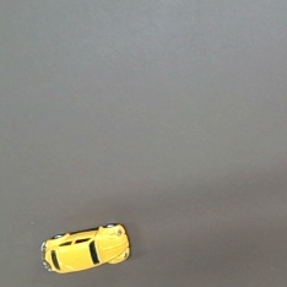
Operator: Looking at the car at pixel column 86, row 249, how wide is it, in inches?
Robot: Around 1.7 in, I'd say.
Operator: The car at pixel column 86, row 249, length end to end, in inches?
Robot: My estimate is 4.3 in.
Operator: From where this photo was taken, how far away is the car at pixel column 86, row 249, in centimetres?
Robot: Somewhere near 57.9 cm.
